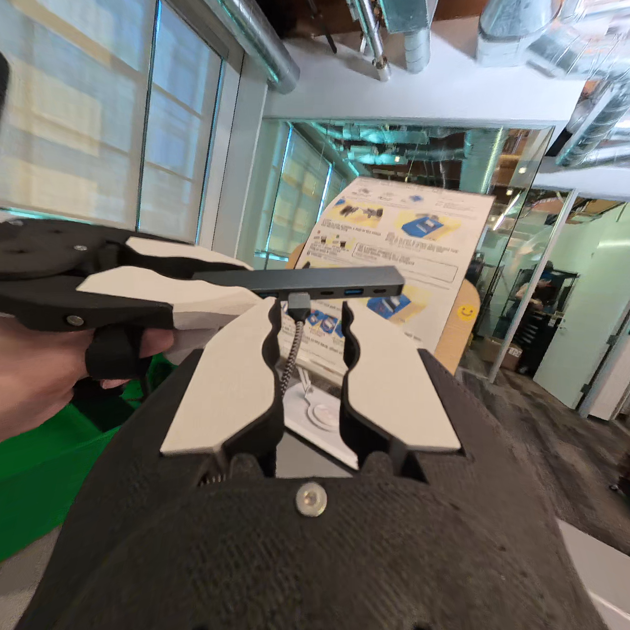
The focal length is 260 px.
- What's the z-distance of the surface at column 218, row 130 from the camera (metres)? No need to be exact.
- About 3.07 metres
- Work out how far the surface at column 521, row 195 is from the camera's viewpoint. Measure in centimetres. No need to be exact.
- About 286 centimetres
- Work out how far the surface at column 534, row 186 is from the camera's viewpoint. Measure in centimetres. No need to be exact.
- About 305 centimetres
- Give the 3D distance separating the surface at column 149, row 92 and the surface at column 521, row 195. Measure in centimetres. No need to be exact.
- About 387 centimetres
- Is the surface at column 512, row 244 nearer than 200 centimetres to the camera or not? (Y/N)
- N
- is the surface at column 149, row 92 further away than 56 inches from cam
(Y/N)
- Y
